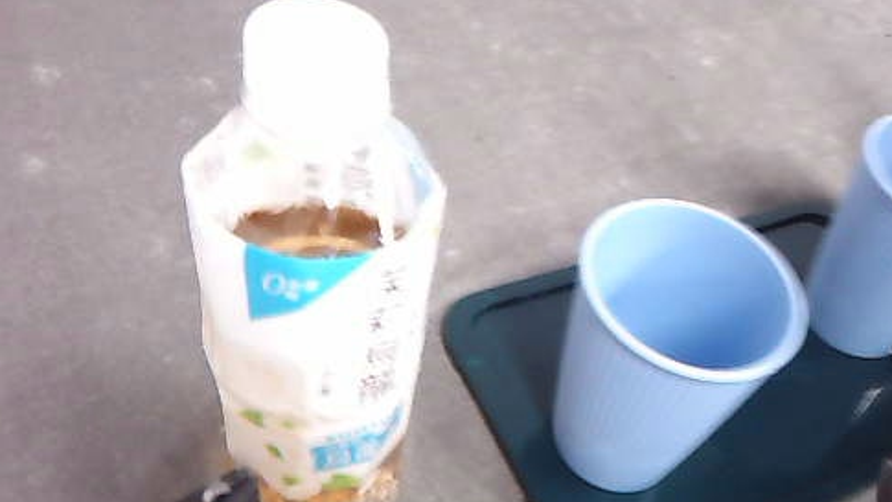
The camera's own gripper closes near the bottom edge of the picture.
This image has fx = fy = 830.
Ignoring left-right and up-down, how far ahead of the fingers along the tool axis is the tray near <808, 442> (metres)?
Estimated 0.241 metres.
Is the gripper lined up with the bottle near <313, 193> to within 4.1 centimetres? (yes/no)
no
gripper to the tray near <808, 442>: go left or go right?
Right for the tray near <808, 442>.
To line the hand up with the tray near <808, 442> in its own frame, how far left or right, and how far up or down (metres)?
Move the gripper 0.111 metres to the right and 0.136 metres down.
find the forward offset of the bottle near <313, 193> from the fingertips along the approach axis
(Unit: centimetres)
Close to 8.4 centimetres.
